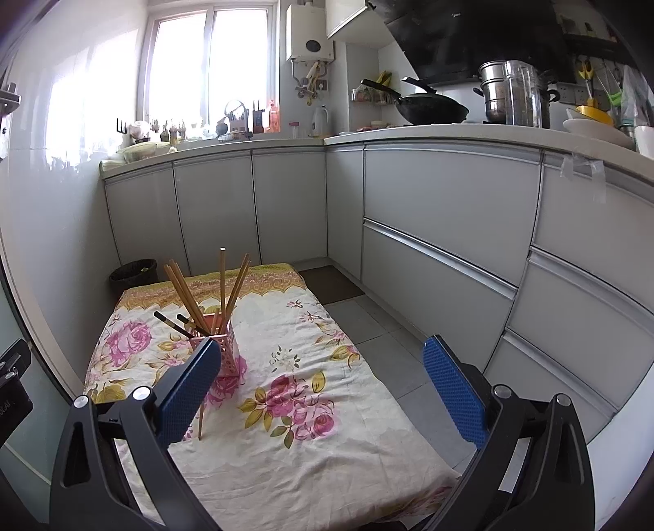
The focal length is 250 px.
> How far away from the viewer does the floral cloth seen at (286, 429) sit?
roughly 12.6 inches
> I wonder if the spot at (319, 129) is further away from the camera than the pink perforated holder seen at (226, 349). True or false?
true
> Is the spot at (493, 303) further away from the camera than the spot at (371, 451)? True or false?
true
